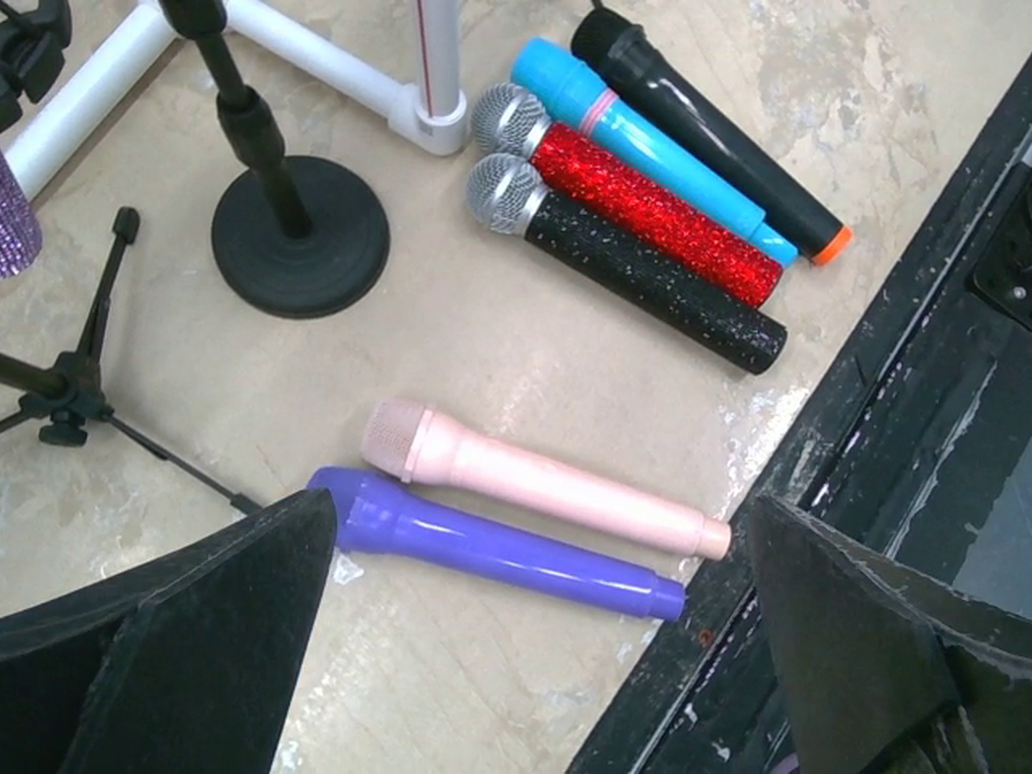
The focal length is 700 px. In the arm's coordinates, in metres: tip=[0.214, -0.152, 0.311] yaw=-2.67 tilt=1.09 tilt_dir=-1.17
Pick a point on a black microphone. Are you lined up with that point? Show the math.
Black microphone: pixel (713, 137)
Going straight down, the gripper lands at: (498, 541)
Offset right in the image ~ 0.142 m
Offset up in the image ~ 0.276 m
Image right, in the arm's axes = (cos(yaw), sin(yaw)) = (cos(-2.67), sin(-2.67)) = (-0.891, -0.454)
Image up, in the arm's axes = (-sin(yaw), cos(yaw)) = (0.454, -0.891)
Move = offset right * image right + offset up * image up = 0.142 * (-0.891, -0.454) + 0.276 * (0.454, -0.891) = (-0.001, -0.310) m
New position = tip + move = (0.214, -0.152) + (-0.001, -0.310) = (0.213, -0.462) m
Length of the move = sqrt((-0.001)**2 + (-0.310)**2) = 0.310 m
Lined up (within 0.02 m)? 0.310 >= 0.02, so no
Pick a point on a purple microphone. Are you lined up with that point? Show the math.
Purple microphone: pixel (487, 545)
Going straight down, the gripper lands at: (498, 541)
Offset right in the image ~ -0.007 m
Offset up in the image ~ -0.002 m
Image right, in the arm's axes = (cos(yaw), sin(yaw)) = (cos(-2.67), sin(-2.67)) = (-0.891, -0.454)
Image up, in the arm's axes = (-sin(yaw), cos(yaw)) = (0.454, -0.891)
Move = offset right * image right + offset up * image up = -0.007 * (-0.891, -0.454) + (-0.002) * (0.454, -0.891) = (0.005, 0.005) m
New position = tip + move = (0.214, -0.152) + (0.005, 0.005) = (0.219, -0.147) m
Length of the move = sqrt(0.005**2 + 0.005**2) = 0.007 m
Lined up (within 0.02 m)? 0.007 < 0.02, so yes
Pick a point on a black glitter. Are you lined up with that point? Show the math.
Black glitter: pixel (640, 282)
Going straight down, the gripper lands at: (498, 541)
Offset right in the image ~ 0.088 m
Offset up in the image ~ 0.165 m
Image right, in the arm's axes = (cos(yaw), sin(yaw)) = (cos(-2.67), sin(-2.67)) = (-0.891, -0.454)
Image up, in the arm's axes = (-sin(yaw), cos(yaw)) = (0.454, -0.891)
Move = offset right * image right + offset up * image up = 0.088 * (-0.891, -0.454) + 0.165 * (0.454, -0.891) = (-0.003, -0.187) m
New position = tip + move = (0.214, -0.152) + (-0.003, -0.187) = (0.211, -0.339) m
Length of the move = sqrt((-0.003)**2 + (-0.187)**2) = 0.187 m
Lined up (within 0.02 m)? 0.187 >= 0.02, so no
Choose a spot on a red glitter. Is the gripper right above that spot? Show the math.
Red glitter: pixel (640, 202)
Going straight down, the gripper lands at: (498, 541)
Offset right in the image ~ 0.089 m
Offset up in the image ~ 0.222 m
Image right, in the arm's axes = (cos(yaw), sin(yaw)) = (cos(-2.67), sin(-2.67)) = (-0.891, -0.454)
Image up, in the arm's axes = (-sin(yaw), cos(yaw)) = (0.454, -0.891)
Move = offset right * image right + offset up * image up = 0.089 * (-0.891, -0.454) + 0.222 * (0.454, -0.891) = (0.021, -0.238) m
New position = tip + move = (0.214, -0.152) + (0.021, -0.238) = (0.235, -0.390) m
Length of the move = sqrt(0.021**2 + (-0.238)**2) = 0.239 m
Lined up (within 0.02 m)? 0.239 >= 0.02, so no
